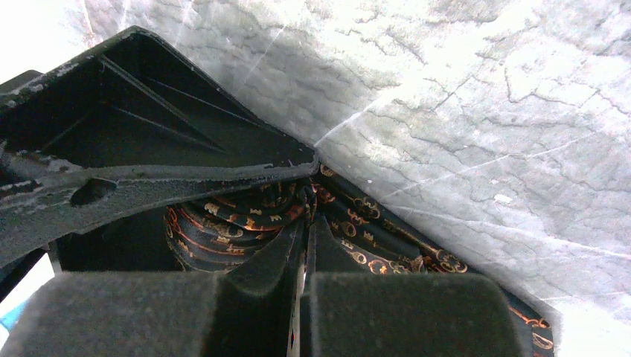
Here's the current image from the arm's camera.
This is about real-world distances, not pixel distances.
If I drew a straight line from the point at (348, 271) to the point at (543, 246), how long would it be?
Roughly 73 mm in a straight line.
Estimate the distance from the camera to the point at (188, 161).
Estimated at 103 mm.
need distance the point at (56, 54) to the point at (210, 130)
The distance is about 188 mm.
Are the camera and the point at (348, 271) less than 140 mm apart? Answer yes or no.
Yes
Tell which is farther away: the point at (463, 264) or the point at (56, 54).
I think the point at (56, 54).
